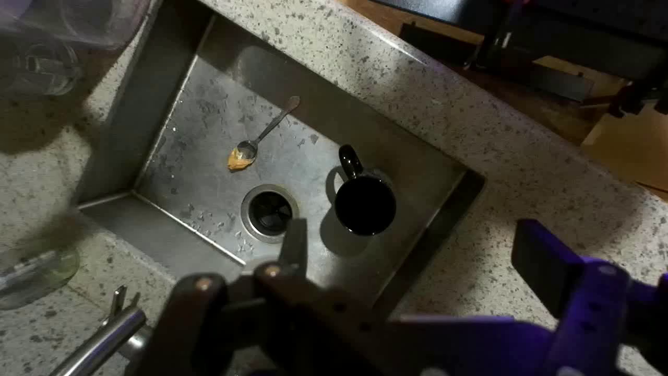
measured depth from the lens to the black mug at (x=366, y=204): 53.8cm.
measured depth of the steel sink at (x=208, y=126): 71.9cm.
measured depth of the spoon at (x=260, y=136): 70.3cm.
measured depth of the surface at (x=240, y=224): 74.1cm.
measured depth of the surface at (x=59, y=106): 59.2cm.
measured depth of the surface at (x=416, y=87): 49.6cm.
